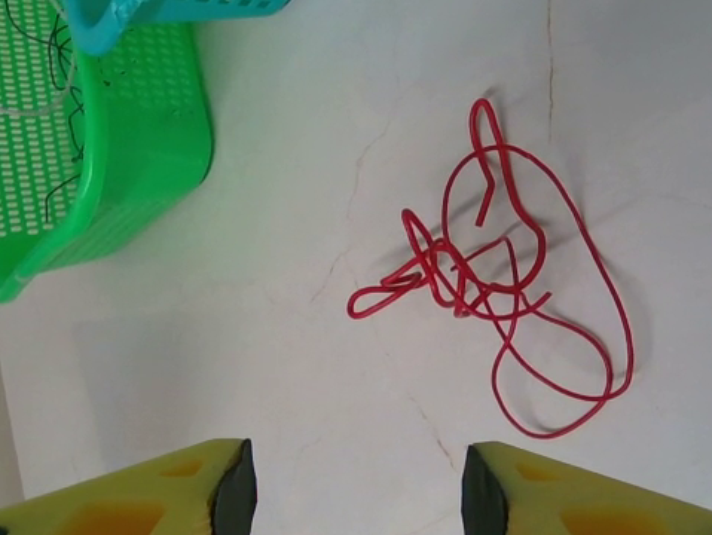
depth reading for pixel (512, 476): 78 millimetres
lens-to-pixel (574, 335) distance: 224 millimetres
pixel (455, 162) ↔ pixel (27, 326) distance: 622 millimetres
pixel (81, 324) → pixel (284, 39) length: 380 millimetres
